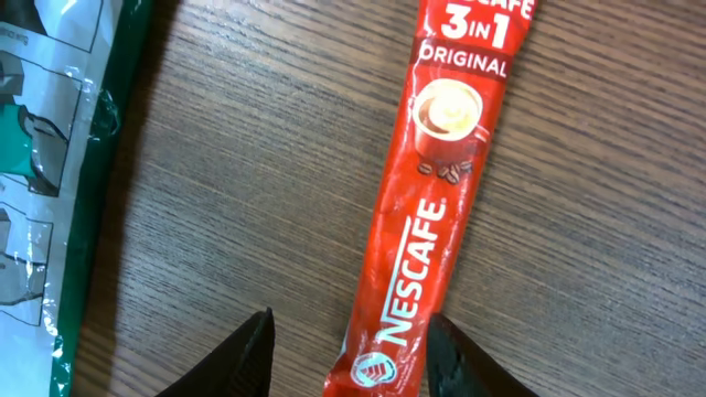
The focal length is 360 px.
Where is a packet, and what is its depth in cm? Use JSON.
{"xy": [471, 32], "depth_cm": 9.4}
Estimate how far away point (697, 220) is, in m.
0.10
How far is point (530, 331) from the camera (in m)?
0.12
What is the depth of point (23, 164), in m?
0.12
